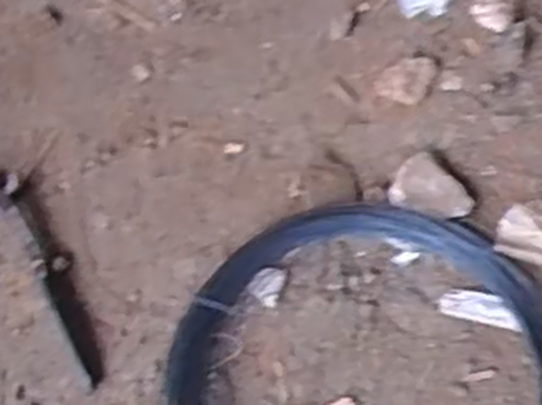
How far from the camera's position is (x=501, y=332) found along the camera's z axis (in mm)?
720

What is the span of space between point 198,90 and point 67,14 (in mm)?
154

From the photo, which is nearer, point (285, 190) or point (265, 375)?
point (265, 375)

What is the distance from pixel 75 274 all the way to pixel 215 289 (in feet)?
0.40

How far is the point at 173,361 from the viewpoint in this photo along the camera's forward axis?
738 mm

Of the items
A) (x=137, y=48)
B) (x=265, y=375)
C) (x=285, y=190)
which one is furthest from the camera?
(x=137, y=48)

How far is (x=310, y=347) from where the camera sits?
738mm

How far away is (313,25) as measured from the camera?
2.905ft

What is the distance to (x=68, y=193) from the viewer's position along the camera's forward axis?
32.55 inches

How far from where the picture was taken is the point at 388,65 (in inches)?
33.26

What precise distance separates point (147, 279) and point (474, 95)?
1.088 ft

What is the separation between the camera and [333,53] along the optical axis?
0.87 m

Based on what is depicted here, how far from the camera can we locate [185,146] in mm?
843

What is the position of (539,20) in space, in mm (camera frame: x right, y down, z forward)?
(249, -168, 872)

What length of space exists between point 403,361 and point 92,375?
0.25 meters

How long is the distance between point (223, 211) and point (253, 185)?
36 millimetres

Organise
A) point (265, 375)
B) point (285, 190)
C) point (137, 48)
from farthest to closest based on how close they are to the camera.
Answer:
point (137, 48)
point (285, 190)
point (265, 375)

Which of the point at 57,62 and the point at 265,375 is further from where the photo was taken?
the point at 57,62

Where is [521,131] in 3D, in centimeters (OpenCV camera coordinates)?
(21.8, -6.1, 81.6)

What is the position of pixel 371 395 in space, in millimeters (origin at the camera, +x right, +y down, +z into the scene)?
(78, 150, 714)

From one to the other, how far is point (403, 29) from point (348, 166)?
0.15 meters

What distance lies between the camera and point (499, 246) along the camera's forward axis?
749 millimetres
